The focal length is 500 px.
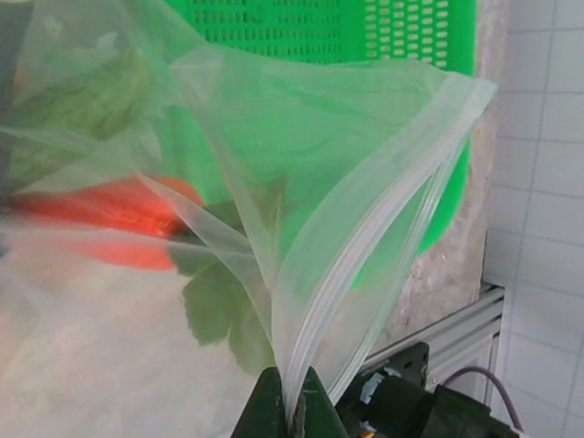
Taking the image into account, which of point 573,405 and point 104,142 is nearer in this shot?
point 104,142

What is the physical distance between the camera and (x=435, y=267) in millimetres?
602

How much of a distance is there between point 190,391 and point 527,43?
619mm

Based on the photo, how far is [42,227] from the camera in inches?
11.20

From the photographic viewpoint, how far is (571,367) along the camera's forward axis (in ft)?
2.292

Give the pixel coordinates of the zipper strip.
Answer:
(369, 227)

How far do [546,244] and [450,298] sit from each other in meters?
0.175

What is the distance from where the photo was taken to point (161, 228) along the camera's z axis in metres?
0.323

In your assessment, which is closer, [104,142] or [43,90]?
[43,90]

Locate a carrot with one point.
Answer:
(119, 220)

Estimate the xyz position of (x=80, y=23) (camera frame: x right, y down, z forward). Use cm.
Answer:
(-12.1, -11.2, 28.0)

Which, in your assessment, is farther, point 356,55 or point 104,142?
point 356,55

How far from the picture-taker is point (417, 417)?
1.583 ft

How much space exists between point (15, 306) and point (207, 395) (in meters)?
0.170

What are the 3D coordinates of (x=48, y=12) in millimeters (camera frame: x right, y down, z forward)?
(-134, -114, 269)

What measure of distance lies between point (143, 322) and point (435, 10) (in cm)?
31.9

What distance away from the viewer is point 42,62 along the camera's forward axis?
27.2cm

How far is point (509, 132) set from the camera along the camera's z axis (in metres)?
0.712

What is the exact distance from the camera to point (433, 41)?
391 mm
